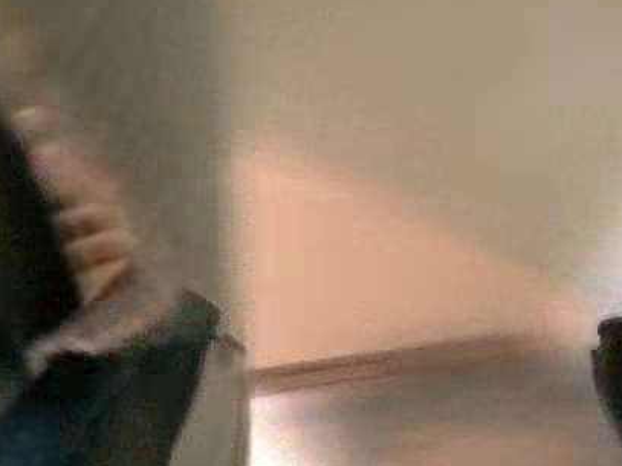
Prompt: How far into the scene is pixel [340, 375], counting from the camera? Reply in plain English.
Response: The estimated depth of pixel [340, 375] from the camera is 34.6 in.

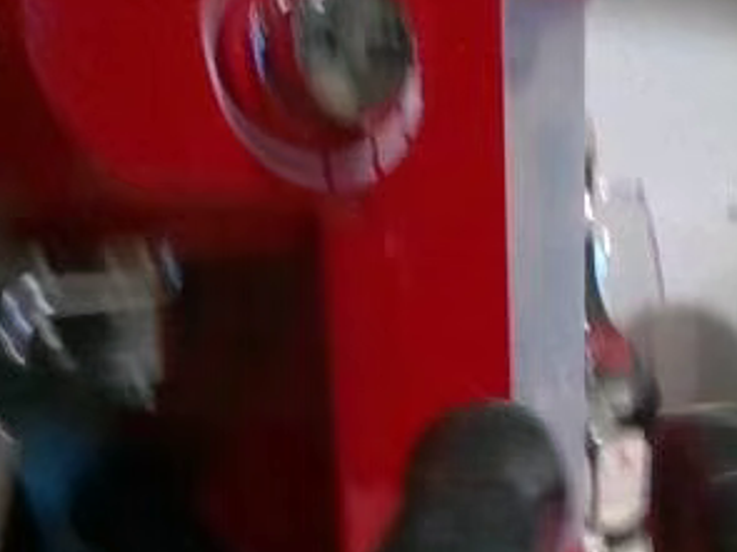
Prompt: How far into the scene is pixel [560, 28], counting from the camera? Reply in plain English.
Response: The estimated depth of pixel [560, 28] from the camera is 14.4 in.

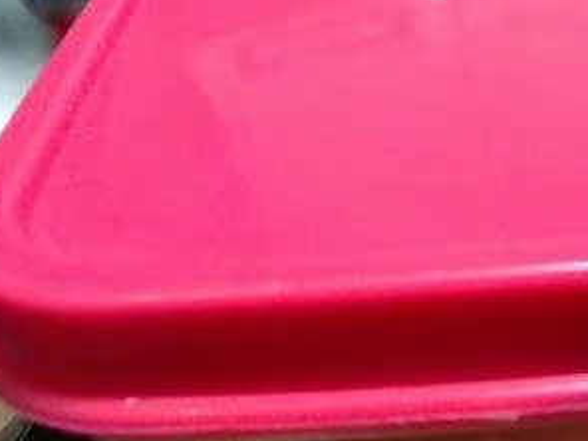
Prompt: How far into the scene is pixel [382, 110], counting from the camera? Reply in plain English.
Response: The estimated depth of pixel [382, 110] from the camera is 2.3 in.

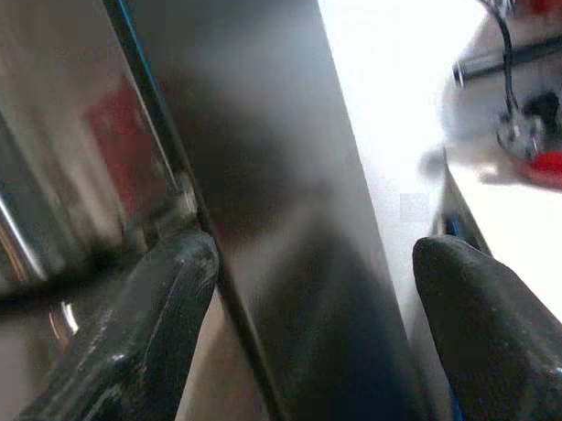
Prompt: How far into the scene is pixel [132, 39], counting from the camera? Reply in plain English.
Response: The estimated depth of pixel [132, 39] from the camera is 5.5 in.

